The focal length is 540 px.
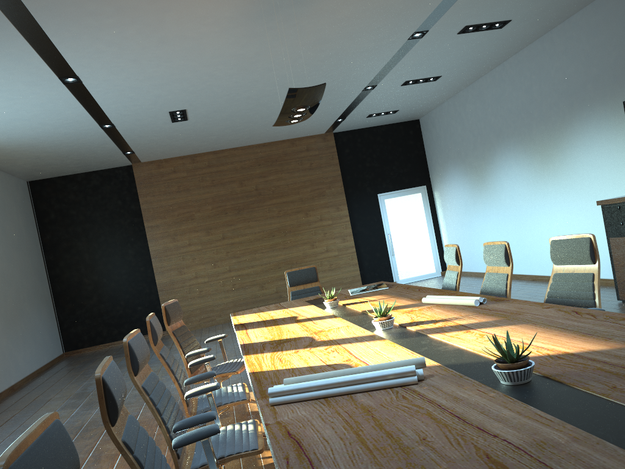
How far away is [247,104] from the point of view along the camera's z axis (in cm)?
855

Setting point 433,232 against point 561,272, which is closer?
point 561,272

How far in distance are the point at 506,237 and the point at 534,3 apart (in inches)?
175

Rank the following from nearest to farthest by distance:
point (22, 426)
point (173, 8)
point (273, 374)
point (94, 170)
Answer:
1. point (273, 374)
2. point (173, 8)
3. point (22, 426)
4. point (94, 170)

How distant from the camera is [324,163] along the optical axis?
12.2 meters

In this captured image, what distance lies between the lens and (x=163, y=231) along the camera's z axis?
1152cm

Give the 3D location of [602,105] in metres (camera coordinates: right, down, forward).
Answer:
(3.79, -2.00, 7.06)

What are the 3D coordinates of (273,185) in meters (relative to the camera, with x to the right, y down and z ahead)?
(-0.86, -1.62, 11.95)

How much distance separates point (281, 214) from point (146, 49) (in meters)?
6.51

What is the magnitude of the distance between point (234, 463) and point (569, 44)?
701cm

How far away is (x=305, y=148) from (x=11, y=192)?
19.5 feet

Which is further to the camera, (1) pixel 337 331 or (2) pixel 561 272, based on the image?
(2) pixel 561 272

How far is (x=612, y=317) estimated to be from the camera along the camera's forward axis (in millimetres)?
2562

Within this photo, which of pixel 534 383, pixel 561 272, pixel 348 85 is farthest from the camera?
pixel 348 85

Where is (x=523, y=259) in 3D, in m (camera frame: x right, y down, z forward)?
(3.73, 0.00, 9.55)

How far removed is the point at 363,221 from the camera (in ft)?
40.8

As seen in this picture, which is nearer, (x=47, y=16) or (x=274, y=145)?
(x=47, y=16)

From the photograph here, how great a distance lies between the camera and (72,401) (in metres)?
6.82

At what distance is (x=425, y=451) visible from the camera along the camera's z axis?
1.49 metres

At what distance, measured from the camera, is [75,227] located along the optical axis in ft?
37.1

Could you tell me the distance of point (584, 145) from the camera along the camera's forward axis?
7532 mm

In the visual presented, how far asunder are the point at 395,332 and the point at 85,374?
6.95 metres

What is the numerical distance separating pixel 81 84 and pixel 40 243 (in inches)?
233
